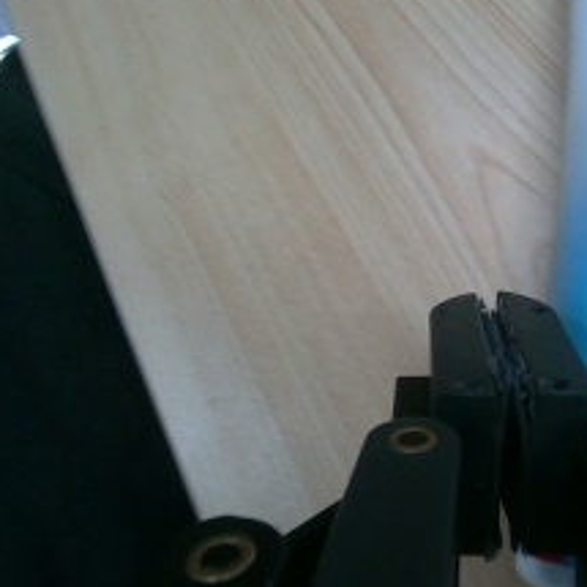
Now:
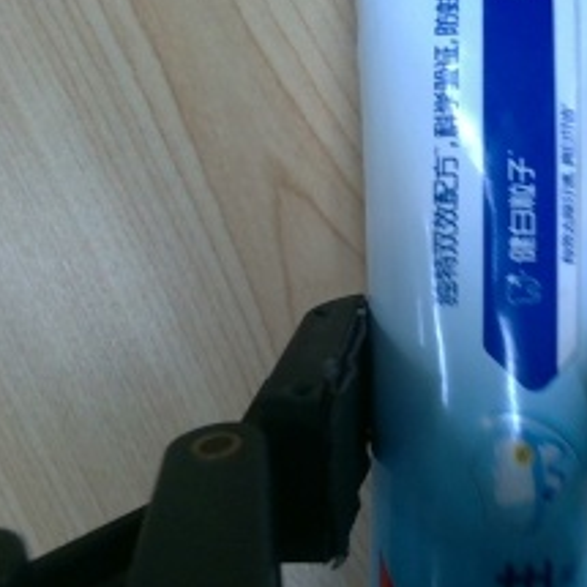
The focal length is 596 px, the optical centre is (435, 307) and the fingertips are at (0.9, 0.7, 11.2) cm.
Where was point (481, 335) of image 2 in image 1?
out of view
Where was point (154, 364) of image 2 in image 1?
[389, 302]
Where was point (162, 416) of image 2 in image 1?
[396, 341]
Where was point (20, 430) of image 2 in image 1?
[281, 365]
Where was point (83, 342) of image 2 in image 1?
[332, 292]
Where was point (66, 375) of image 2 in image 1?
[318, 318]
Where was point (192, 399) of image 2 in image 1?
[421, 325]
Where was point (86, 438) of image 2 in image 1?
[332, 366]
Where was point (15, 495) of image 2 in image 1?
[273, 421]
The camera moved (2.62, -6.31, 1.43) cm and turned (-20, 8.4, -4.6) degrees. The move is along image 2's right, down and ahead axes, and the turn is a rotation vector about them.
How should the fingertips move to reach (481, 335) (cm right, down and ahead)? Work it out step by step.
Match in image 1: out of view, so can't triangulate
Depth by eye ≈ 7.3 cm
Right of the camera = (x - centre x) * depth / focal length = (481 - 435) * 7.3 / 596 = 0.6 cm
Down from the camera = (y - centre y) * depth / focal length = (335 - 307) * 7.3 / 596 = 0.3 cm
Offset = (right, down, depth) - fingertips = (0.6, 0.3, 7.3) - (0.9, 0.7, 11.2) = (-0.3, -0.4, -3.9) cm
Between the fingers? maybe
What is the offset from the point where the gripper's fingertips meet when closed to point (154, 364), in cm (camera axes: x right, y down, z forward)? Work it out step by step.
Match in image 1: (389, 302)
Lens distortion: small
Without the rotation = (389, 302) rotated by (20, -8.4, 4.6) degrees = (302, 74)
Disparity in y = 74 - 364 = -290 px
Pixels from centre = 74 - 307 = -233 px
Depth = (focal length * move down - pixels from centre * move ahead) / disparity = (596 * (-6.31) - (-233) * 1.43) / (-290) = (-3760.76 - (-333.19)) / (-290) = -3427.57 / (-290) = 11.8 cm
Right of the camera = (x - centre x) * depth / focal length = (154 - 435) * 11.8 / 596 = -5.6 cm
Down from the camera = (y - centre y) * depth / focal length = (364 - 307) * 11.8 / 596 = 1.1 cm
Offset = (right, down, depth) - fingertips = (-5.6, 1.1, 11.8) - (0.9, 0.7, 11.2) = (-6.5, 0.4, 0.6) cm
Between the fingers? no
